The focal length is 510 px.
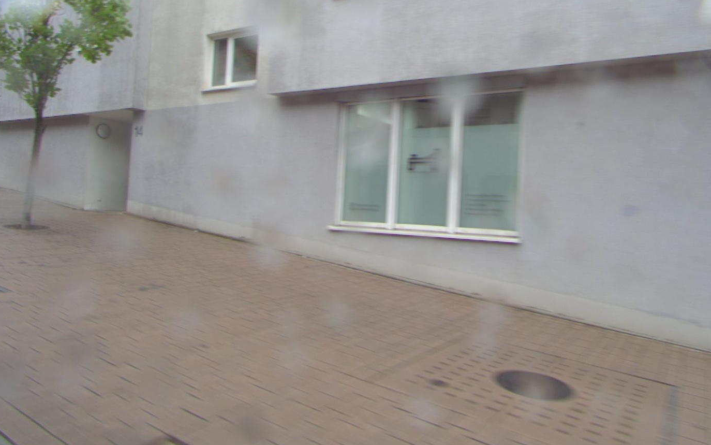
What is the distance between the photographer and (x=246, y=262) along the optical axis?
8.29 meters

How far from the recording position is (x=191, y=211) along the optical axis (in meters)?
11.3

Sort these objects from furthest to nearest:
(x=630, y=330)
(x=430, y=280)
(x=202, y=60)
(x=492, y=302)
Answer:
(x=202, y=60) → (x=430, y=280) → (x=492, y=302) → (x=630, y=330)

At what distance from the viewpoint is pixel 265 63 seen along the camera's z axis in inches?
398

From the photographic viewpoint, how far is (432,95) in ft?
26.3

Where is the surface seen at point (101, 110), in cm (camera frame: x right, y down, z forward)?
(-609, -262, 1286)

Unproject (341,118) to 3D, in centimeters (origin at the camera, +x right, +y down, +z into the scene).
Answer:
(-24, -177, 911)

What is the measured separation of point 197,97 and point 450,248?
668 cm

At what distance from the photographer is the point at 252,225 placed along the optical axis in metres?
10.2

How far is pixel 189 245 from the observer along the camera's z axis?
927 centimetres

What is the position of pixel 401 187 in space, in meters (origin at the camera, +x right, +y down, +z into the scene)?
(0.78, -0.56, 8.46)

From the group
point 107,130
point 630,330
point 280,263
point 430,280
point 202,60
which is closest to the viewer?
point 630,330

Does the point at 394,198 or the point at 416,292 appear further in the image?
the point at 394,198

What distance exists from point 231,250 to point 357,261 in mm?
2273

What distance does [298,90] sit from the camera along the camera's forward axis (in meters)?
9.19

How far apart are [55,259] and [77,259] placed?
0.30m

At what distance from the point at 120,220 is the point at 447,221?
7.35 m

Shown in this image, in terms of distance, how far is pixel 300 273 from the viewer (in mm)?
7895

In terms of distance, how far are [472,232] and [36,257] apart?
19.8 feet

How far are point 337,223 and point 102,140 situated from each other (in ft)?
27.0

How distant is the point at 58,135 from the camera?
14.6 m

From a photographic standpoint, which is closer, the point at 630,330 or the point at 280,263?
the point at 630,330

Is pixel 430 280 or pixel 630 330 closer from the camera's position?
pixel 630 330
